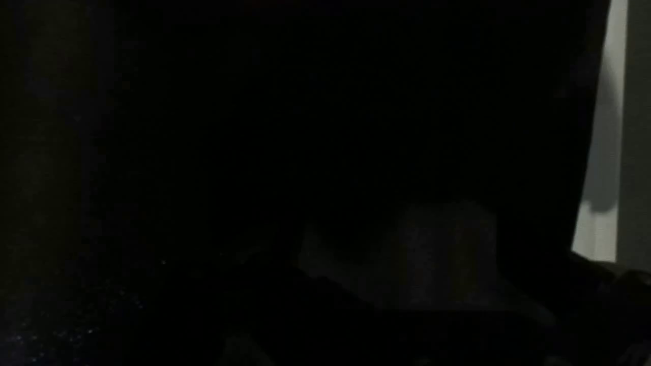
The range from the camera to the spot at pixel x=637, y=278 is 11 cm.
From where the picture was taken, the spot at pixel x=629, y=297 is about 11 cm away.
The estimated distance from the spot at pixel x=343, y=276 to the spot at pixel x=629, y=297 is 9 cm.
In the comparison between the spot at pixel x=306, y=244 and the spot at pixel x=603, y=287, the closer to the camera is the spot at pixel x=603, y=287.
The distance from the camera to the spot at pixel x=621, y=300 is 11 cm.
